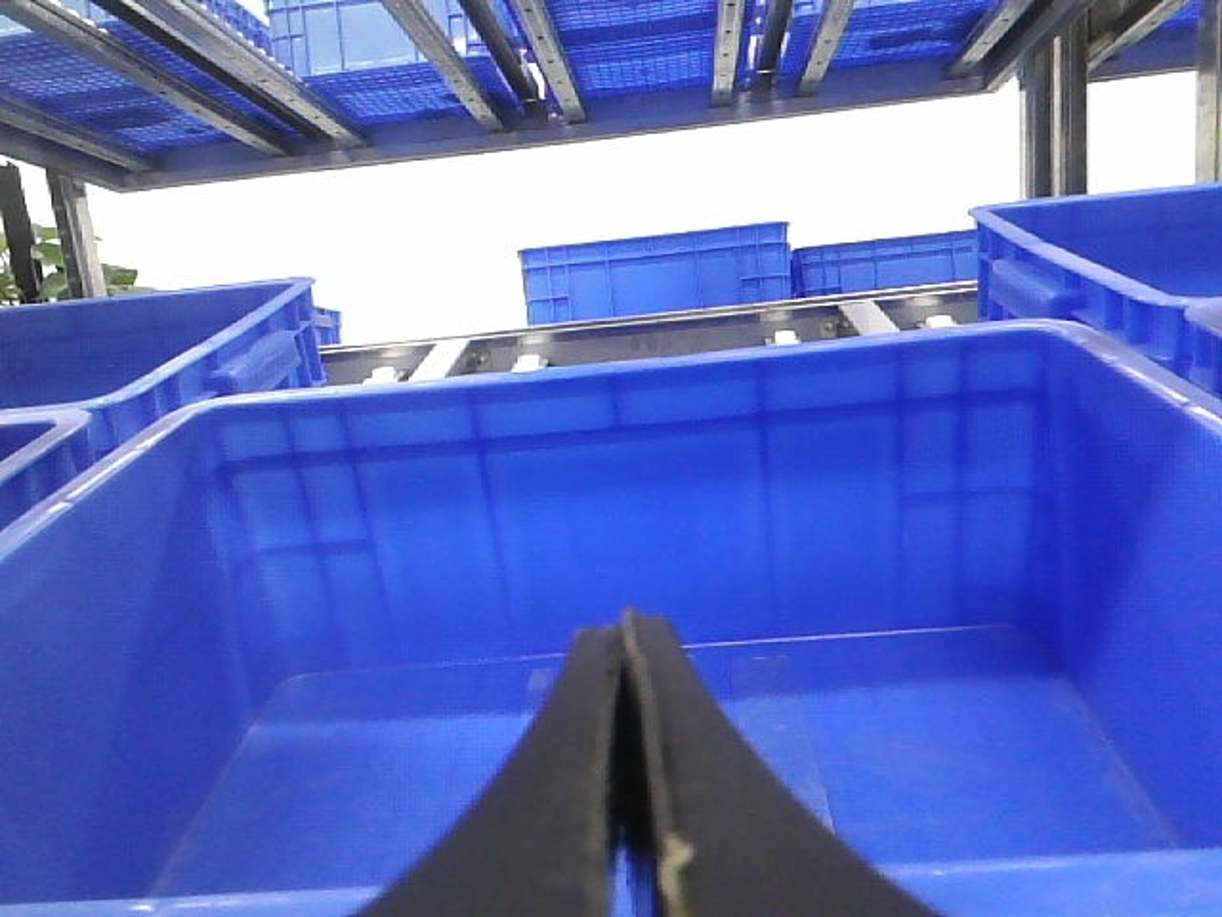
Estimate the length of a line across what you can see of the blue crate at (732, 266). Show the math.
Real size ≈ 41.3 cm
Opposite edges: (525, 288), (787, 260)
Apparent size = sqrt((787 - 525)^2 + (288 - 260)^2) = 263 px
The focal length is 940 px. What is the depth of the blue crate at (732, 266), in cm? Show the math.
Depth = focal length * real size / apparent size = 940 * 41.3 / 263 = 147.6 cm
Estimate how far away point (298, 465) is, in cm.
47.0
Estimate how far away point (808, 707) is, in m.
0.45
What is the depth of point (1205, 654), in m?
0.32
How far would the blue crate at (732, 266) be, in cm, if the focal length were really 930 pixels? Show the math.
Depth = focal length * real size / apparent size = 930 * 41.3 / 263 = 146.0 cm
